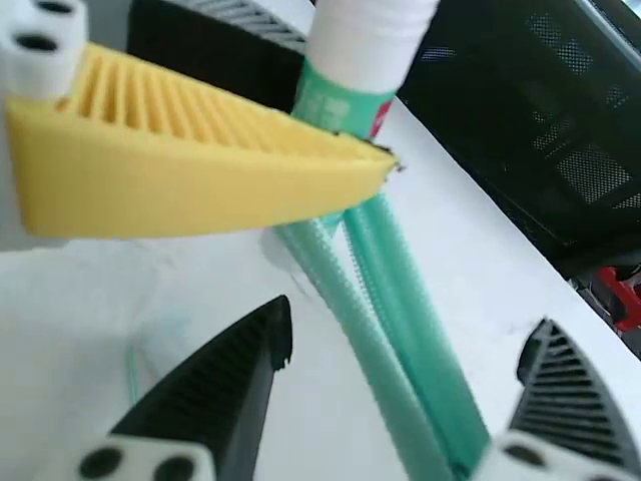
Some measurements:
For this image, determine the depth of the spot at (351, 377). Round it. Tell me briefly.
The spot at (351, 377) lies at roughly 0.32 metres from the camera.
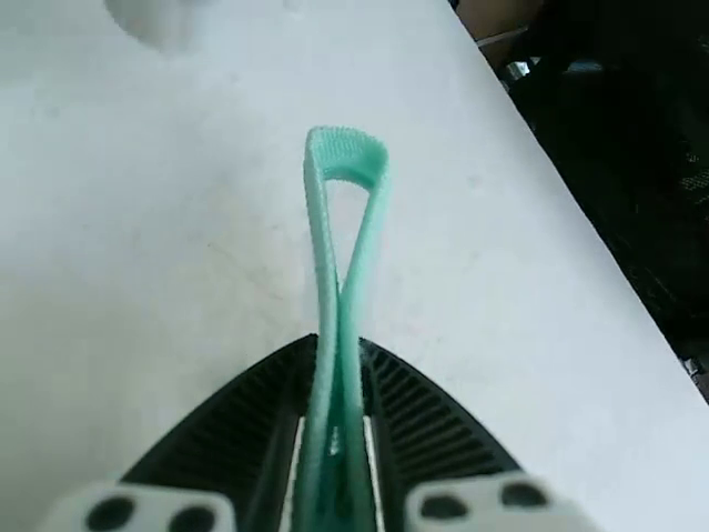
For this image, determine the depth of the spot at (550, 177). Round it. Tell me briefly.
The spot at (550, 177) lies at roughly 0.51 metres from the camera.
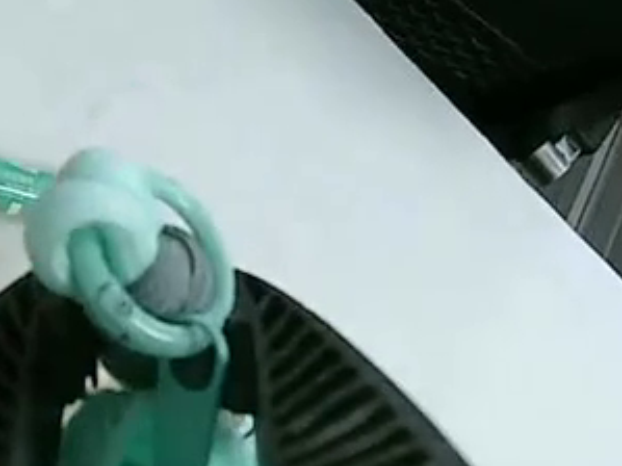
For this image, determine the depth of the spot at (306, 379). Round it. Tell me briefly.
The spot at (306, 379) lies at roughly 0.11 metres from the camera.
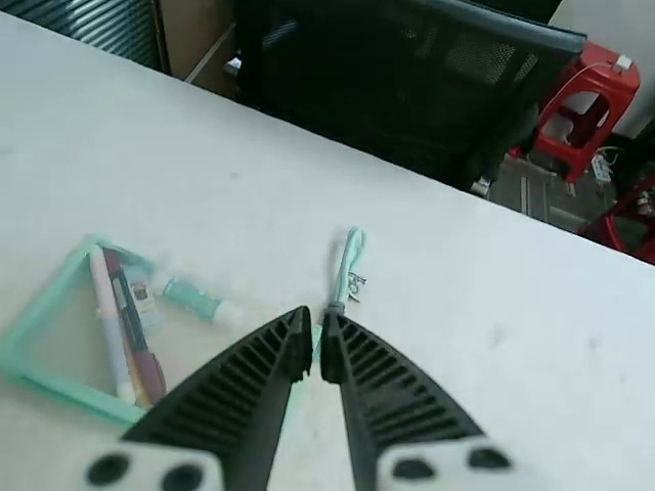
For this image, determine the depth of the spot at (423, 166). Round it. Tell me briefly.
The spot at (423, 166) lies at roughly 0.77 metres from the camera.
